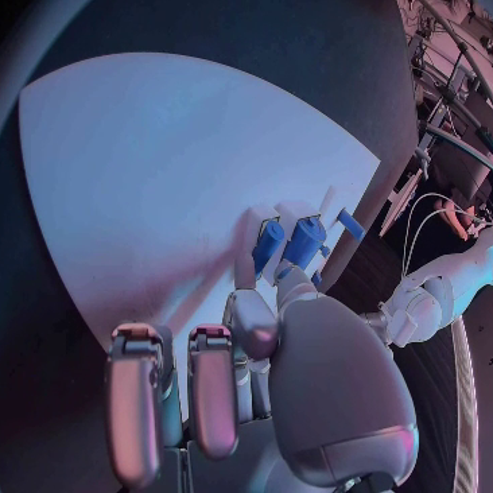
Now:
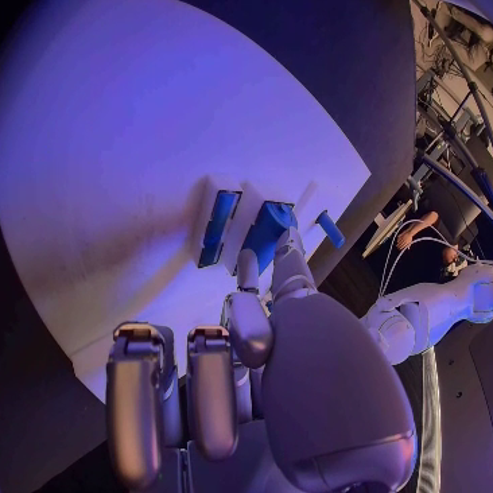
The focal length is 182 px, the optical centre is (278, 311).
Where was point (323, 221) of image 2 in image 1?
[342, 217]
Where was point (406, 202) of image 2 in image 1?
[416, 173]
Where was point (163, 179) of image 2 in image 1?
[215, 220]
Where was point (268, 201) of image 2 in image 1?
[300, 218]
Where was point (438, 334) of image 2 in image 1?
[464, 304]
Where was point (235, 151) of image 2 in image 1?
[269, 182]
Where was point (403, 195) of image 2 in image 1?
[412, 167]
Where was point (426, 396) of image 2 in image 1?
[459, 368]
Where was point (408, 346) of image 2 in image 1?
[436, 322]
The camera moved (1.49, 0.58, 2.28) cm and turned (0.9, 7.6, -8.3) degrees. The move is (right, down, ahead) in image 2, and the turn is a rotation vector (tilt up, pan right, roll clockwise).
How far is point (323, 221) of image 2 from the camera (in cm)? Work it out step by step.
Match in image 1: (342, 217)
Lens distortion: too large to triangulate
Estimated depth ~ 22.1 cm
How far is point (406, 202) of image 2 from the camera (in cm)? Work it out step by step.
Match in image 1: (416, 173)
Lens distortion: too large to triangulate
Estimated depth ~ 117.7 cm
